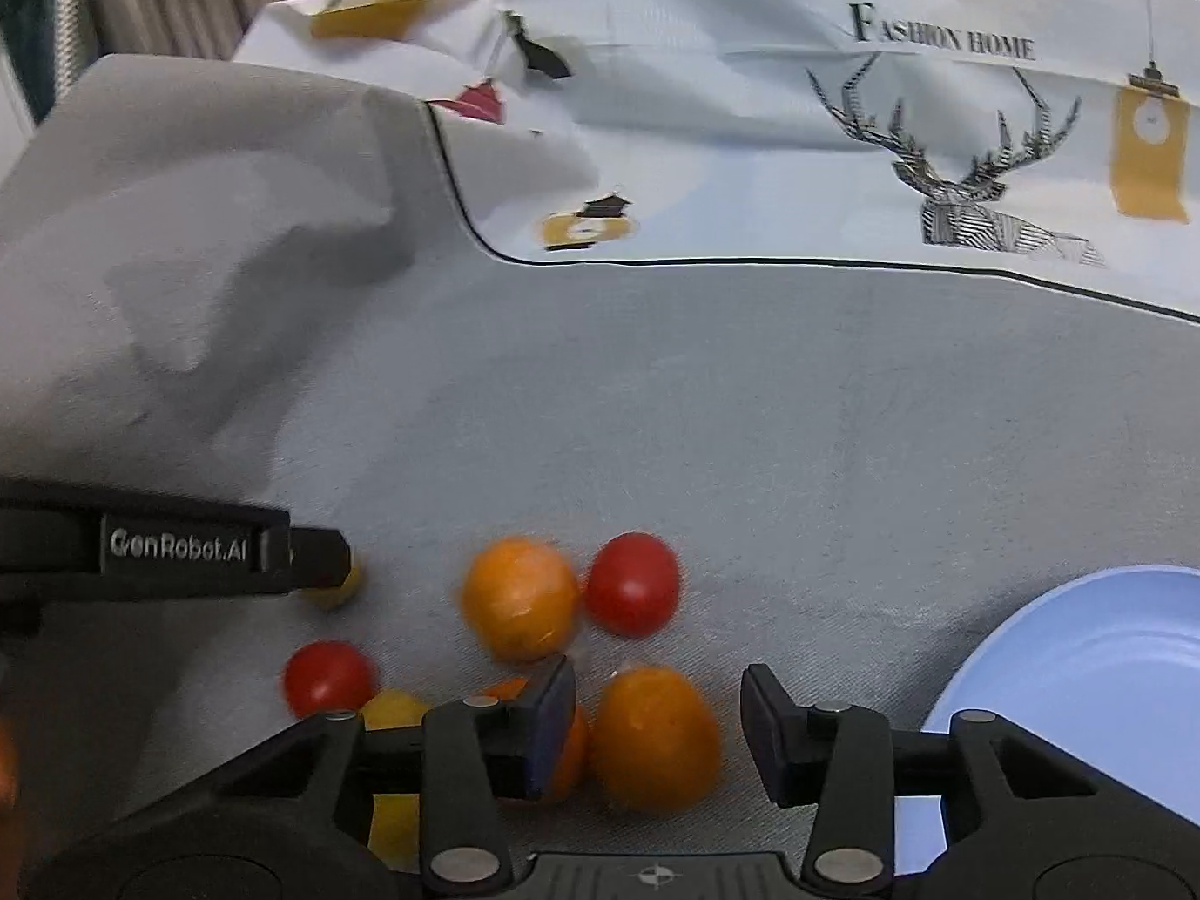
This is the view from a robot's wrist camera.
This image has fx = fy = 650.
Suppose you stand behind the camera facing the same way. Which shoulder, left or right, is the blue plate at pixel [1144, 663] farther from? Left.
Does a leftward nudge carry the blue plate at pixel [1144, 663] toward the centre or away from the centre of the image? Toward the centre.
